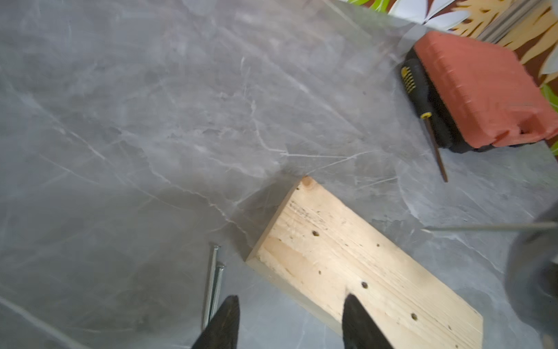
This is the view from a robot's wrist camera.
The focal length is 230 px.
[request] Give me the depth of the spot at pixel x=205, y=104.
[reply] 24.2 centimetres
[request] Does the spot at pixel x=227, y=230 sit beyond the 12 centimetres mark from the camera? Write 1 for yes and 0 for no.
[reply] 1
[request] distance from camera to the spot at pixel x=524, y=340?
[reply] 24.8 centimetres
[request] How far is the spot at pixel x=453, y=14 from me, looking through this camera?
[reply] 53.5 centimetres
